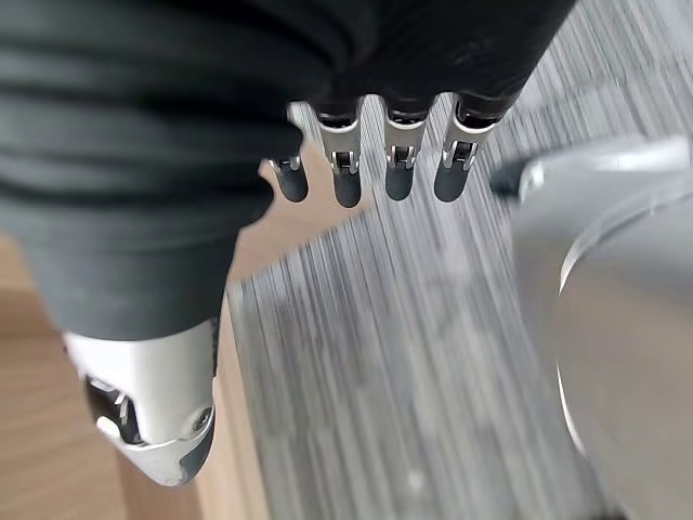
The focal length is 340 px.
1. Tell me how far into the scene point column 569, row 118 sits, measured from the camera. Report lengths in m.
The camera is 0.568 m from point column 569, row 118.
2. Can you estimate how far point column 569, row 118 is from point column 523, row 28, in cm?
The distance is about 65.1 cm.
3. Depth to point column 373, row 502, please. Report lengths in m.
I'd estimate 0.644 m.
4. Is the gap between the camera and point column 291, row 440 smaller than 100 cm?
Yep.
